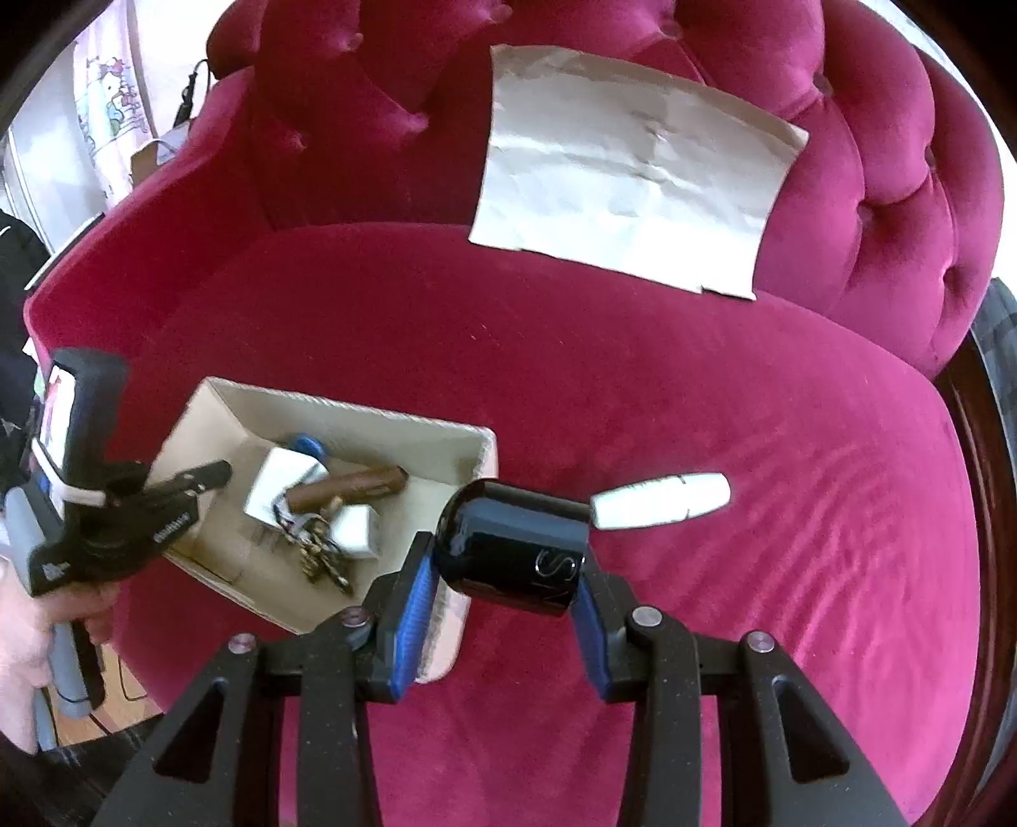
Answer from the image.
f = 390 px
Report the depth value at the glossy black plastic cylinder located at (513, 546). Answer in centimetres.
9 centimetres.

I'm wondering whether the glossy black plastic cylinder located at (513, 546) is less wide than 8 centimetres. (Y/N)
Y.

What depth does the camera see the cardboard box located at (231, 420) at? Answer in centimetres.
24 centimetres.

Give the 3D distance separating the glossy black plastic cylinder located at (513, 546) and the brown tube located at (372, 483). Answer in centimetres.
15 centimetres.

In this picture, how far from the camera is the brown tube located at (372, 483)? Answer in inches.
9 inches.

